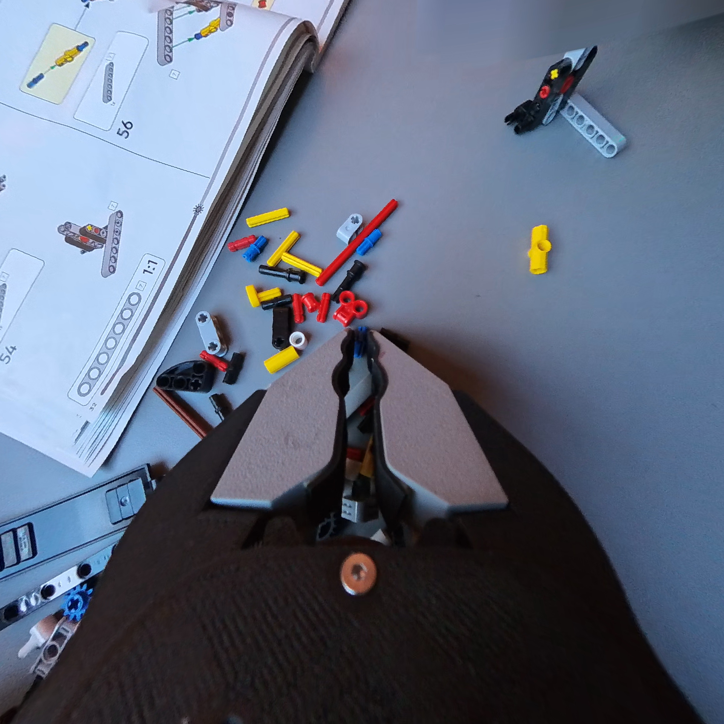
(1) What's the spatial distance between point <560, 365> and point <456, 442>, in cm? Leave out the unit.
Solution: 10.4
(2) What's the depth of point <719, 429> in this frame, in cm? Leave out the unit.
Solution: 14.1
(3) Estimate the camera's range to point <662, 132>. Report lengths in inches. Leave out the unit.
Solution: 6.8
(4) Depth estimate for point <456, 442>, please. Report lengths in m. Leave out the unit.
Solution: 0.078
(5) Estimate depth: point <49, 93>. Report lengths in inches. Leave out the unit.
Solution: 6.7
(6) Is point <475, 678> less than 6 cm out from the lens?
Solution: yes
